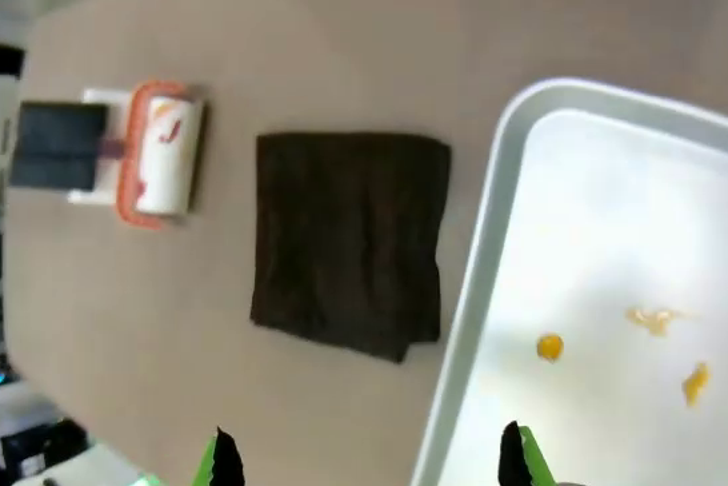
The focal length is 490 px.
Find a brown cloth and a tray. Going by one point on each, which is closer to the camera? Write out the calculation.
Brown cloth: pixel (352, 202), depth ~ 36.6 cm
Tray: pixel (627, 224), depth ~ 28.2 cm
Depths: 28.2 < 36.6
Answer: tray
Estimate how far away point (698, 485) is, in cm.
27.1
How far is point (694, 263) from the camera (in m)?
0.263
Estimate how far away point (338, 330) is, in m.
0.380
